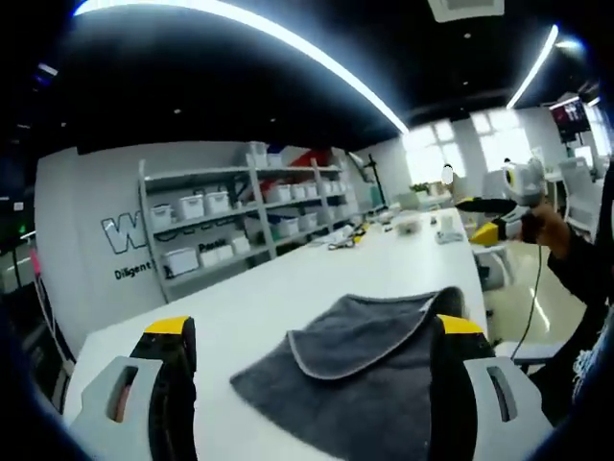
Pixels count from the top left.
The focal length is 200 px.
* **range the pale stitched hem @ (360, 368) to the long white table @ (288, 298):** 0.4 m
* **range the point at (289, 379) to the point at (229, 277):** 2.7 m
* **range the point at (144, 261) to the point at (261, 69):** 2.8 m
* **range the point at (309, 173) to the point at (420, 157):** 3.4 m
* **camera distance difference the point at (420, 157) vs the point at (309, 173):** 1.0 m
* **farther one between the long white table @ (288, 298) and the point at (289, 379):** the long white table @ (288, 298)
